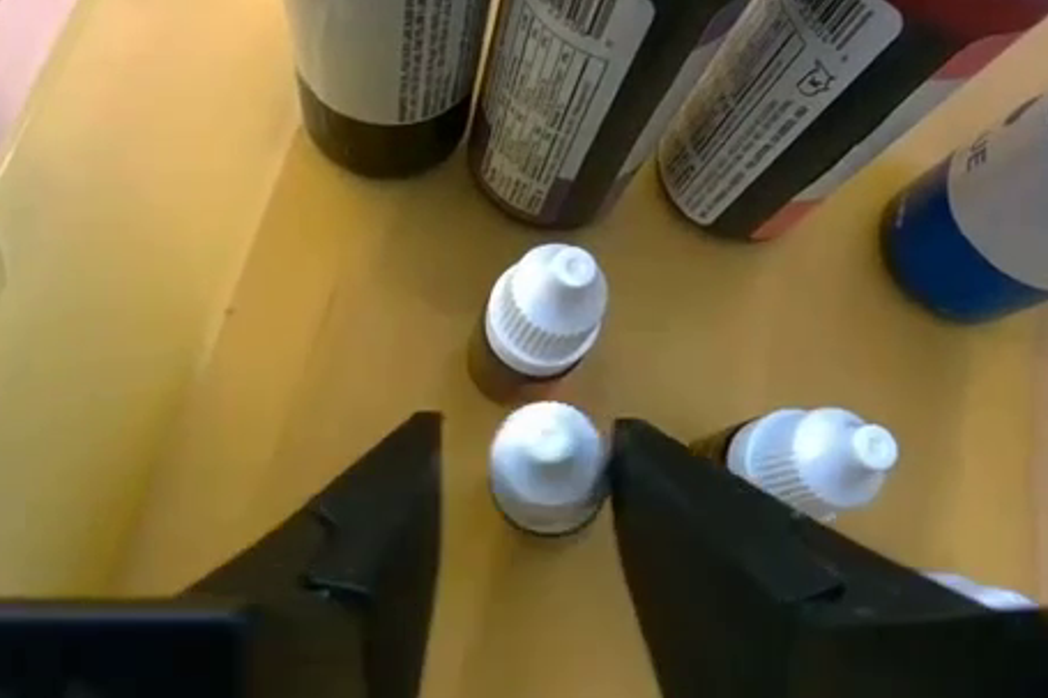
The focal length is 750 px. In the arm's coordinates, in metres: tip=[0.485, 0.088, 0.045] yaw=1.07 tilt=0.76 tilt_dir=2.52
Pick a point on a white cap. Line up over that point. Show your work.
White cap: pixel (547, 302)
Spot straight below the gripper: (542, 454)
Gap right in the image ≈ -0.001 m
Gap up in the image ≈ 0.019 m
Image right, in the arm's axes = (cos(yaw), sin(yaw)) = (cos(1.07), sin(1.07)) = (0.480, 0.877)
Image up, in the arm's axes = (-sin(yaw), cos(yaw)) = (-0.877, 0.480)
Move = gap right × image right + gap up × image up = -0.001 × (0.480, 0.877) + 0.019 × (-0.877, 0.480) = (-0.017, 0.008) m
Target = tip + move = (0.485, 0.088) + (-0.017, 0.008) = (0.468, 0.096) m
Distance to move = √((-0.017)² + 0.008²) = 0.019 m
Already lined up (within 0.02 m)? 0.019 < 0.02, so yes
